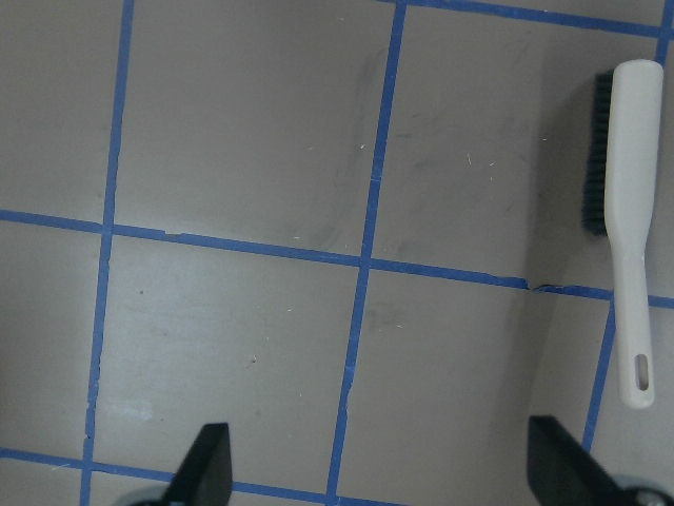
Is pixel (146,341) more distant from the camera than 10 in? Return a boolean.

true

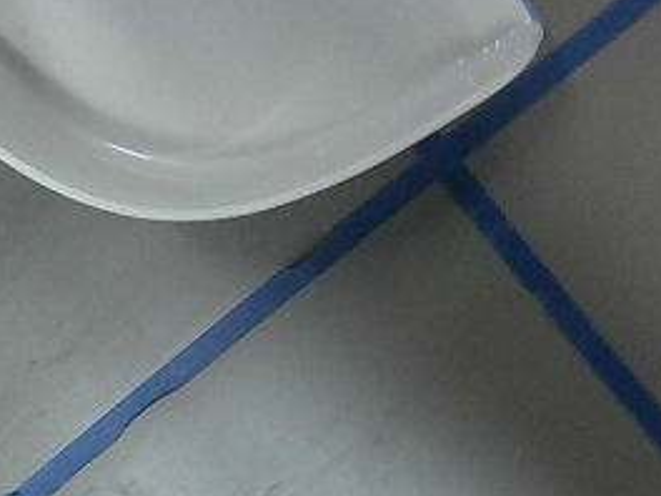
Is pixel (281,166) more distant from the camera than 7.3 in? Return a boolean.

true

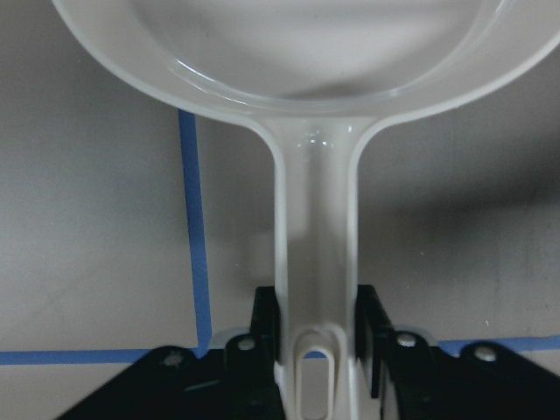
Is pixel (73,153) more distant from the camera than 6 in? Return a boolean.

true

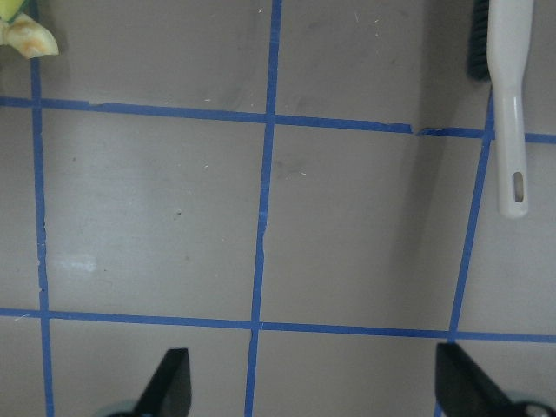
Is pixel (3,256) more distant from the camera than 38 in? Return a boolean.

false

